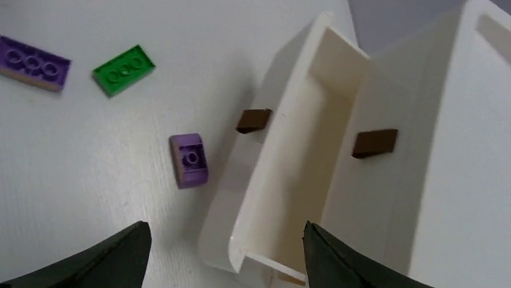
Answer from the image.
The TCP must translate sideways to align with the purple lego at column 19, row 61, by 0.209 metres to the left.
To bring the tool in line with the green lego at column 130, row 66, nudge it left.
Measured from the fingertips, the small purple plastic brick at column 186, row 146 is 0.254 metres away.
